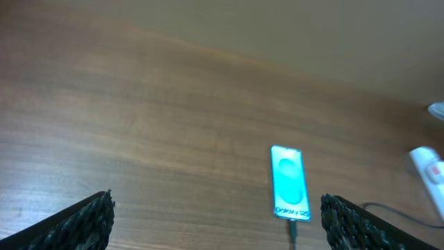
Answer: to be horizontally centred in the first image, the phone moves left.
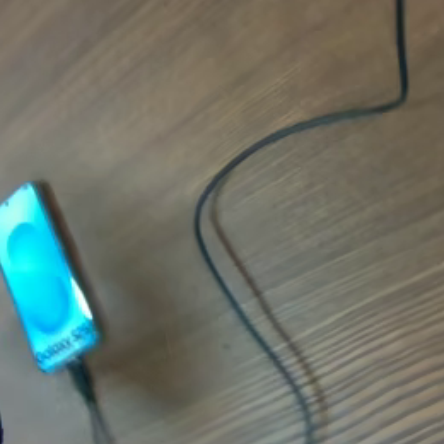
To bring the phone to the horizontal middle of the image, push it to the right.
